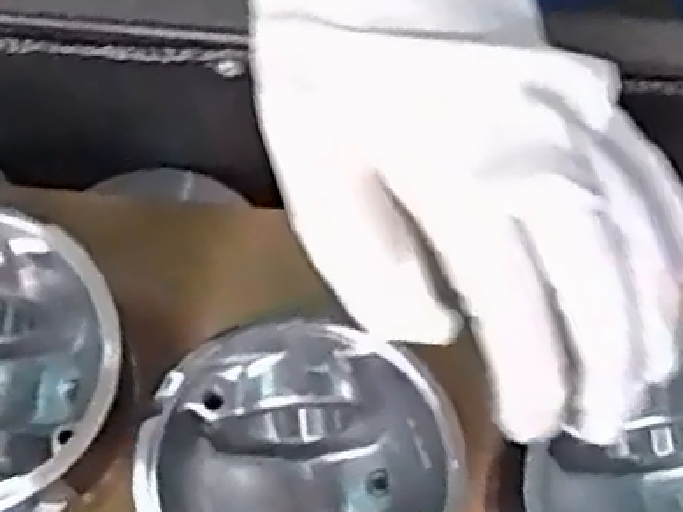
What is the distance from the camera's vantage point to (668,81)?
0.371m

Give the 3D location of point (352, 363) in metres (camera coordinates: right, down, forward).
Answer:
(0.004, 0.039, 0.398)

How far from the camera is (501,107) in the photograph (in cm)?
29.2

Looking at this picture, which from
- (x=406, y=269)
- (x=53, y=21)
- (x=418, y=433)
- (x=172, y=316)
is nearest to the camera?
(x=406, y=269)

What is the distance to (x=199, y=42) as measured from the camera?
359 millimetres

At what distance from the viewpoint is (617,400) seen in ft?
1.032

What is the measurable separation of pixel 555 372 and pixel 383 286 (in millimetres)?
56

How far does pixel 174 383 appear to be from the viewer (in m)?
0.383

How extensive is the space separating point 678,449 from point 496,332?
151 mm

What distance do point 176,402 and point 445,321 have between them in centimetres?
12.6

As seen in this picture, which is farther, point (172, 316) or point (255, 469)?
point (172, 316)

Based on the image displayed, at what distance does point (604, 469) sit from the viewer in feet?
1.470

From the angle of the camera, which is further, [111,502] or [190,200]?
[190,200]

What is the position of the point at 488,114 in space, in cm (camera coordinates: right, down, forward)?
(3.8, -3.7, 29.2)

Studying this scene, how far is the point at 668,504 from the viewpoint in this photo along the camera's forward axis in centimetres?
44.3

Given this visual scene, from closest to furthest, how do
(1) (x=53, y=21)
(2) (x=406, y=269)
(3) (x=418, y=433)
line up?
1. (2) (x=406, y=269)
2. (1) (x=53, y=21)
3. (3) (x=418, y=433)

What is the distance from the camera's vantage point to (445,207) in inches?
11.73

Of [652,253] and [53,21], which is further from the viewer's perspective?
[53,21]

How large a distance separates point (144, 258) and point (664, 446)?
0.775ft

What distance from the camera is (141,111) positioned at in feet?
1.688

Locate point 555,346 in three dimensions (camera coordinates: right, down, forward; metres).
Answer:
(0.059, 0.025, 0.310)

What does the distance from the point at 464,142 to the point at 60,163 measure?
0.277 metres

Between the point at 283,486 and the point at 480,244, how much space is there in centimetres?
18.0
